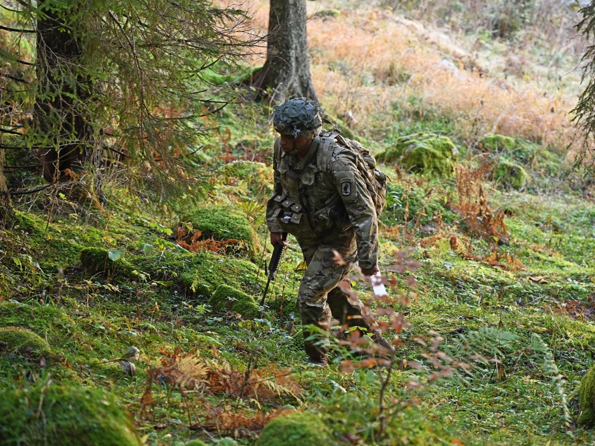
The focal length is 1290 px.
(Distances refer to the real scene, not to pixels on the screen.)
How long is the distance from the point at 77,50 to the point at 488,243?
9.69m

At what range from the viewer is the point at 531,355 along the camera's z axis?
12.5 meters

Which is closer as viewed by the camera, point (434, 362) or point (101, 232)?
point (434, 362)

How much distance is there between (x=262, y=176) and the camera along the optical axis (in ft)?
64.8

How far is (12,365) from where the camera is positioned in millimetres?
7747

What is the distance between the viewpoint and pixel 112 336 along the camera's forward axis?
9884mm

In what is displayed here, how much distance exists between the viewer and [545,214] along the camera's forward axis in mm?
24699

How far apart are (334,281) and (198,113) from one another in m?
2.96

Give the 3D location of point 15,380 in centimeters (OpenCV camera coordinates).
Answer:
(-160, 89, 728)

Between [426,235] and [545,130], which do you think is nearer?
[426,235]

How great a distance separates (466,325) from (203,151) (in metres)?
8.28

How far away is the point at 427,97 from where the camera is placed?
104ft

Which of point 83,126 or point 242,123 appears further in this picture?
point 242,123

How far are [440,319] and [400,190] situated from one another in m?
8.10

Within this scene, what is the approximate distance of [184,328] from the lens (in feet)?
36.8

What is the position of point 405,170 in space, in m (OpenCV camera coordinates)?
(2.08, -1.01, 24.69)

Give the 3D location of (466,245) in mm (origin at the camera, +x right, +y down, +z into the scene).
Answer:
(2652, 346, 20185)

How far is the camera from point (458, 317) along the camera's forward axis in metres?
14.4

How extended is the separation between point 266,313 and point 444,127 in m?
17.7

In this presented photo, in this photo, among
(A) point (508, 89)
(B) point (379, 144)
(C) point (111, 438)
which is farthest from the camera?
(A) point (508, 89)

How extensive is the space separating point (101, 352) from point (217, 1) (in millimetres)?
26499

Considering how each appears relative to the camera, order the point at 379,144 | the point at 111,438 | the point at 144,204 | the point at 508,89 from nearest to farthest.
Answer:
the point at 111,438 → the point at 144,204 → the point at 379,144 → the point at 508,89

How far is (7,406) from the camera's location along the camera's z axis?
5368 millimetres
